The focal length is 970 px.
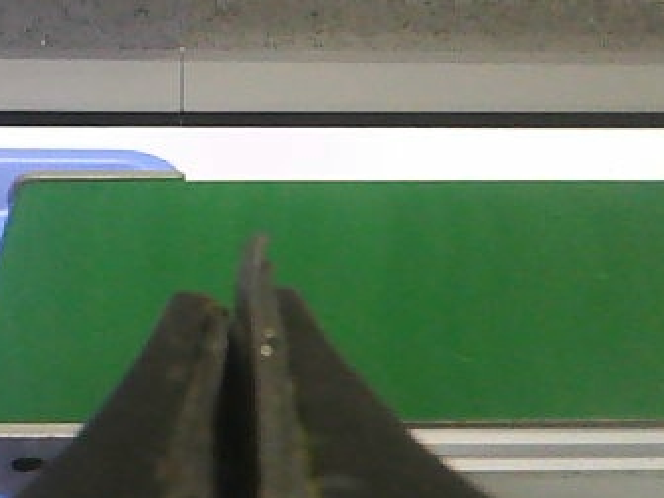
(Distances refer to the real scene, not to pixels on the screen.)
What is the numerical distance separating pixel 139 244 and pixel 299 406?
1.067ft

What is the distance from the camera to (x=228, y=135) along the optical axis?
0.611 meters

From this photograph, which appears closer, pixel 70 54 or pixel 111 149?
pixel 111 149

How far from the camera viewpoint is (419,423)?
33.8cm

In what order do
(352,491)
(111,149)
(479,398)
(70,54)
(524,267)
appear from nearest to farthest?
(352,491) < (479,398) < (524,267) < (111,149) < (70,54)

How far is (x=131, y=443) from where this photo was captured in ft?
0.275

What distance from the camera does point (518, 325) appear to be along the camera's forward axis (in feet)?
1.246

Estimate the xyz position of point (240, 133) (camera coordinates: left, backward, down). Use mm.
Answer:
(58, -615, -73)

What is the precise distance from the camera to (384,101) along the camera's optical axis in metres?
0.633

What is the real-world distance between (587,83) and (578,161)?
0.190 feet

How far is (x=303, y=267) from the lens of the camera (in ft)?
1.311

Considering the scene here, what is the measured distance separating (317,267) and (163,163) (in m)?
0.161

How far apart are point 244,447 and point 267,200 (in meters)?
0.333

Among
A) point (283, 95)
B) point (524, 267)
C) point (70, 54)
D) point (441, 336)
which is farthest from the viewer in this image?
point (283, 95)

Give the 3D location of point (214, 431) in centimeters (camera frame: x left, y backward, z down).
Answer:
(1.2, -9.7, 1.8)

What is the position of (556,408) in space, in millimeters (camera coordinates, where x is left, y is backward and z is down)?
(-75, -347, 52)

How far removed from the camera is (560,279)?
40.4 cm

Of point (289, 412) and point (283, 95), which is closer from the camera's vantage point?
point (289, 412)

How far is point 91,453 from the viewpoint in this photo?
0.269 ft

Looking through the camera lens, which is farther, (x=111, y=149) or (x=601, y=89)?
(x=601, y=89)

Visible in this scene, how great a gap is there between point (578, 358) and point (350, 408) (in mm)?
291

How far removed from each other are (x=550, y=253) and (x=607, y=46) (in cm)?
25.9

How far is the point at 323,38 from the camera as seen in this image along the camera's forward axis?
0.595m
